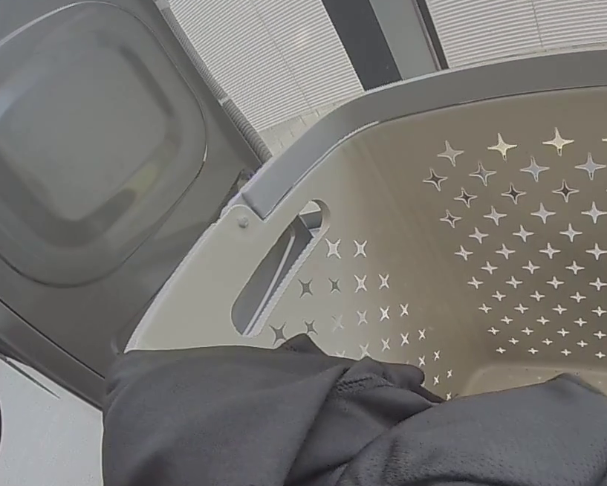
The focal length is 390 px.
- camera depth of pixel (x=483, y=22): 55 cm
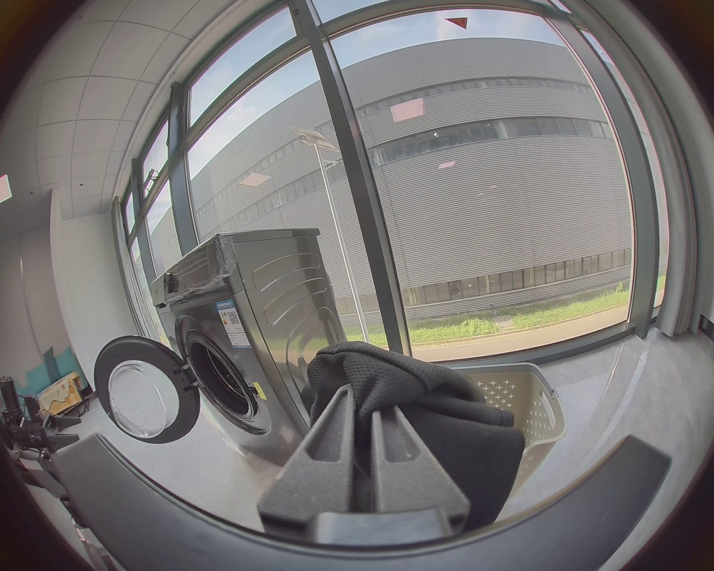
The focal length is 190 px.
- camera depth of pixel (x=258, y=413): 46 cm
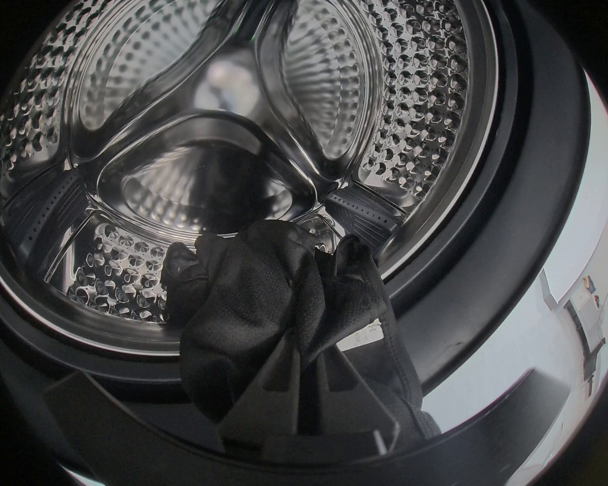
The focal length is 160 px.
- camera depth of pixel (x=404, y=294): 10 cm
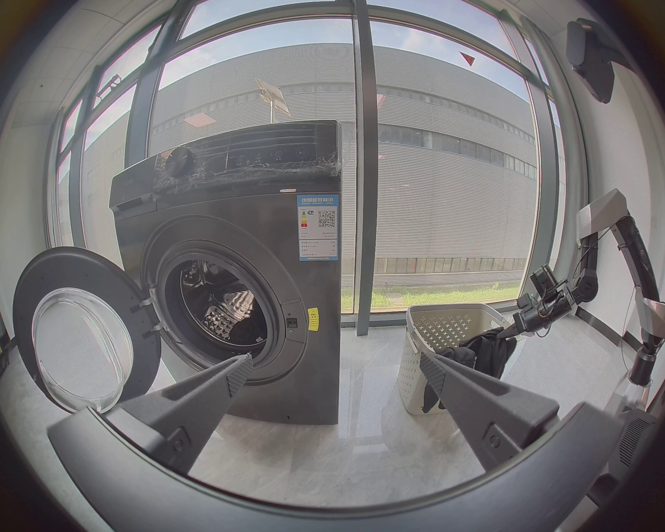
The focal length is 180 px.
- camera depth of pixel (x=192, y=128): 75 cm
